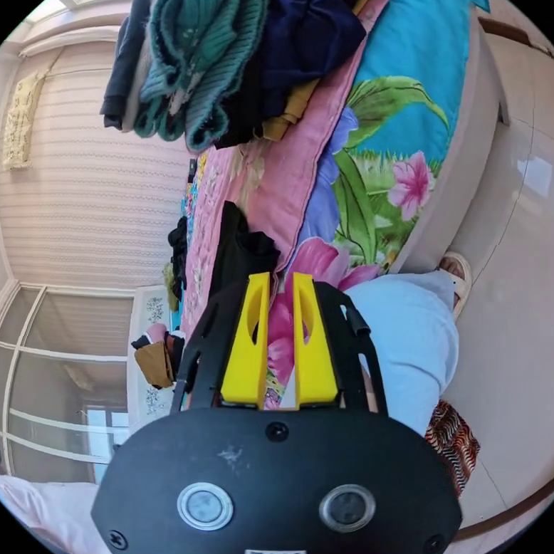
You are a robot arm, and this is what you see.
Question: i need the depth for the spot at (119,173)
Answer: 1.33 m

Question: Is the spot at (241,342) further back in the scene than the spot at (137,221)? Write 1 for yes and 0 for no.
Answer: 0

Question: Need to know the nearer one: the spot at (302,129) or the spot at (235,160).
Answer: The spot at (302,129)

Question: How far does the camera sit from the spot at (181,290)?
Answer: 1.34 m

